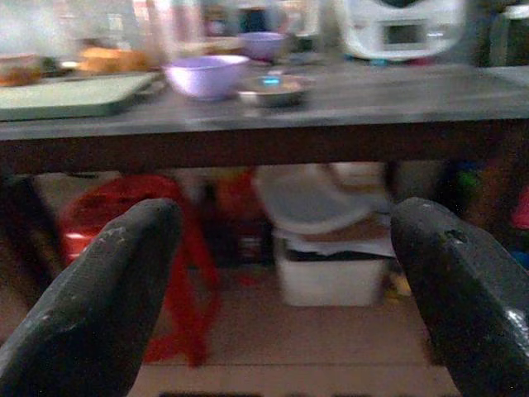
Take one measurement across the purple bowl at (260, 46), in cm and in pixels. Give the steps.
Actual size: about 10.5 cm
Edge pixels: (244, 46), (281, 46)
Size in the image = 281 - 244 = 37 px
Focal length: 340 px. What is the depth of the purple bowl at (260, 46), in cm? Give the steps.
Depth = focal length * actual size / size in the image = 340 * 10.5 / 37 = 96.5 cm
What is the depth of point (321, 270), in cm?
95.4
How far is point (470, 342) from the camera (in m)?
0.065
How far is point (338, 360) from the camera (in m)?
0.906
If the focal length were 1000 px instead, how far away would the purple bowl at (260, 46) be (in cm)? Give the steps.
Depth = focal length * actual size / size in the image = 1000 * 10.5 / 37 = 283.8 cm
